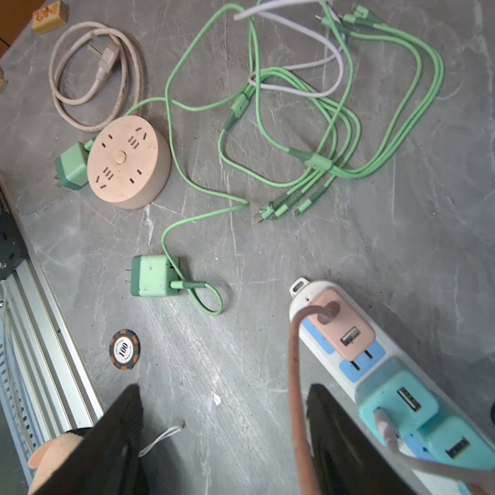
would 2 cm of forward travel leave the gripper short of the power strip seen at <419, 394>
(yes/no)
Yes.
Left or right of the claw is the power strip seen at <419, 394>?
right
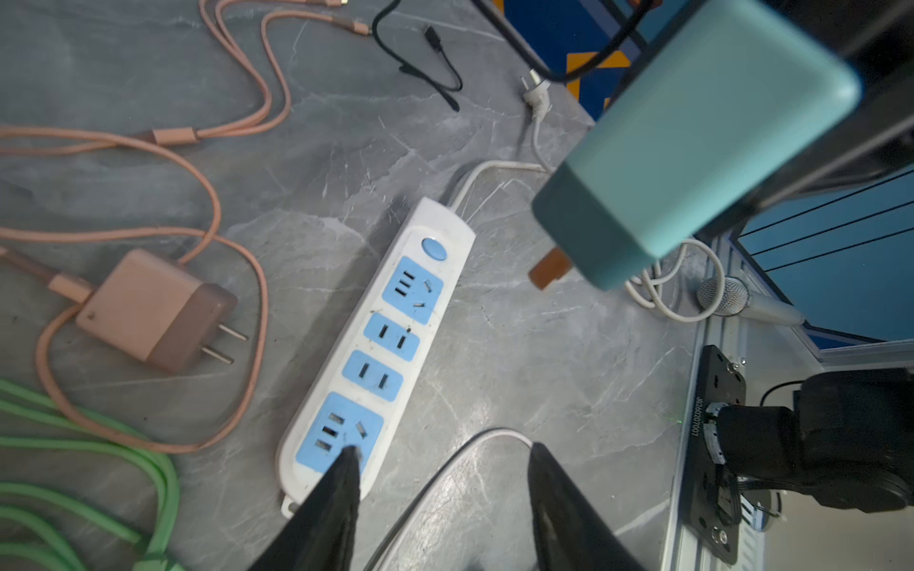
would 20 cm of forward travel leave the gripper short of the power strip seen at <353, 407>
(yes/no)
No.
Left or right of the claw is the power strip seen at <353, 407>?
left
